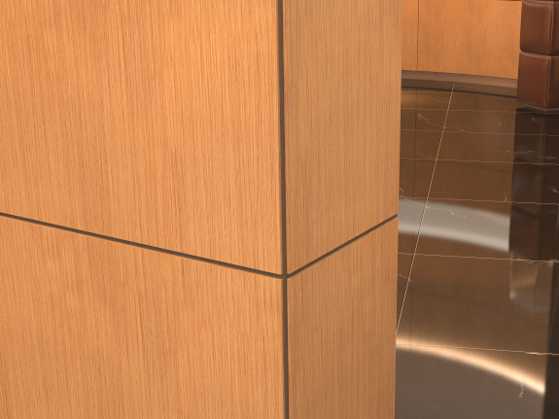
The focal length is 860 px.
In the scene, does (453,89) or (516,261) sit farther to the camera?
(453,89)

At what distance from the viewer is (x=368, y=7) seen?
4.87 ft

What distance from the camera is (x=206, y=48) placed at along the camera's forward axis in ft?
4.49

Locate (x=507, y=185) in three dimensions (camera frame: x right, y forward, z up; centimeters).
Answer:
(145, 538, 15)

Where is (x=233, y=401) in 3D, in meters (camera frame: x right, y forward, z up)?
(-0.08, 1.53, -0.33)

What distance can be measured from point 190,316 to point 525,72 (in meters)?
7.00

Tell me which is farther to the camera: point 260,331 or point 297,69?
point 260,331

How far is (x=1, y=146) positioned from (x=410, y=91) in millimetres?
7552

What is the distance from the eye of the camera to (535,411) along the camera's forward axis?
2757 mm

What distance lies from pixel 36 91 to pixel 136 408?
622 mm

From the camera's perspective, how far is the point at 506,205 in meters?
4.95

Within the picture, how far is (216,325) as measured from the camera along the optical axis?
1509mm

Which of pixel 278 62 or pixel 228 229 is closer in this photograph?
pixel 278 62

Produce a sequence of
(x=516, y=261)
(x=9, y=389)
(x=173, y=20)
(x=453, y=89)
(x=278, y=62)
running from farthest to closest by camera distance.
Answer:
1. (x=453, y=89)
2. (x=516, y=261)
3. (x=9, y=389)
4. (x=173, y=20)
5. (x=278, y=62)

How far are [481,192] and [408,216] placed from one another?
2.25 feet

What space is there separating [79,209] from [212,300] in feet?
1.07

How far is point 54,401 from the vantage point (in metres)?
1.82

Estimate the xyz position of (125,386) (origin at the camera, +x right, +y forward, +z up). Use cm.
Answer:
(-29, 168, -34)

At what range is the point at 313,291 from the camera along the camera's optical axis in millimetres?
1474

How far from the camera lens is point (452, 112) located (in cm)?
781

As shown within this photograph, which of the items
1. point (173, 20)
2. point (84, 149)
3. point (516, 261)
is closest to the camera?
point (173, 20)

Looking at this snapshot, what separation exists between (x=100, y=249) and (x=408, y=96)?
7310 millimetres

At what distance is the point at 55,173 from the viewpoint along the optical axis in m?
1.64
